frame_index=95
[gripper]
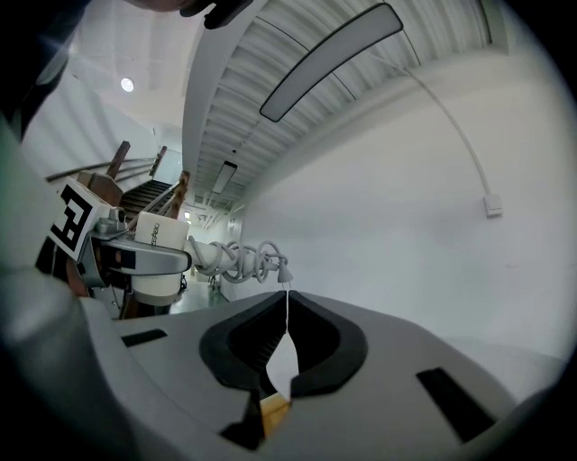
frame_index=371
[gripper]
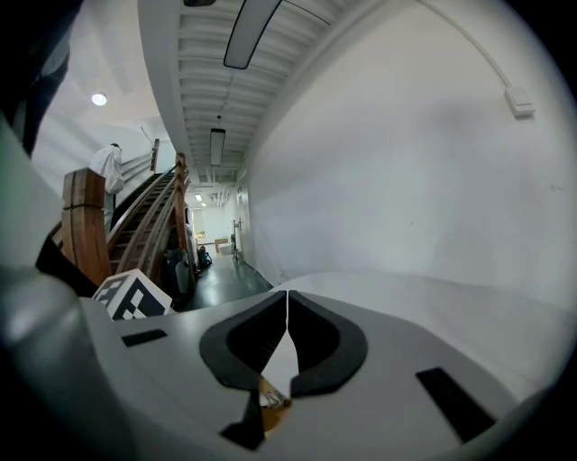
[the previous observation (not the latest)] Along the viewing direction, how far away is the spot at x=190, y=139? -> 129cm
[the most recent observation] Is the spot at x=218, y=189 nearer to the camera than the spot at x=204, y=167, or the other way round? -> the spot at x=204, y=167
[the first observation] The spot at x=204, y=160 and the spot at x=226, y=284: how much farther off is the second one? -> 72cm
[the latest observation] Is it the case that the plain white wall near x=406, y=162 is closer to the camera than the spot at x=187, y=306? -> yes
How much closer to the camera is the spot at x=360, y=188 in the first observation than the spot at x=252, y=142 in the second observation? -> 122cm
